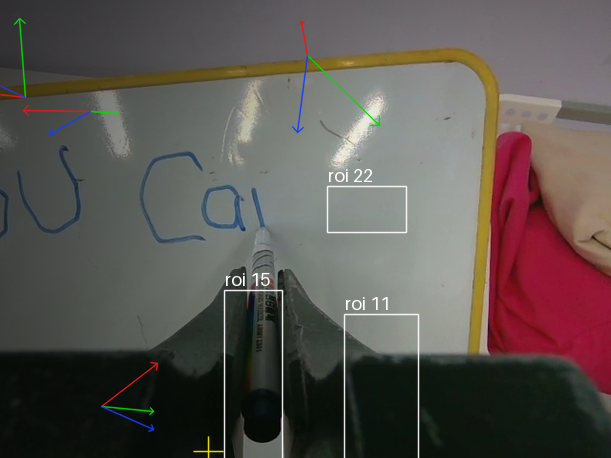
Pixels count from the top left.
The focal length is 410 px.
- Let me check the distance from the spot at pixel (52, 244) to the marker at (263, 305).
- 159 millimeters.
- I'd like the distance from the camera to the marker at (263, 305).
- 125 millimeters.
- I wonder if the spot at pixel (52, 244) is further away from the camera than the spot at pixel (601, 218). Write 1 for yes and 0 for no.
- 0
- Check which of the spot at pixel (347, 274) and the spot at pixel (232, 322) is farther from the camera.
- The spot at pixel (347, 274).
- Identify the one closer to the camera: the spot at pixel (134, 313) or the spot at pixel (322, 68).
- The spot at pixel (322, 68).
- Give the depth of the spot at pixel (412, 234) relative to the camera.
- 222 millimeters.
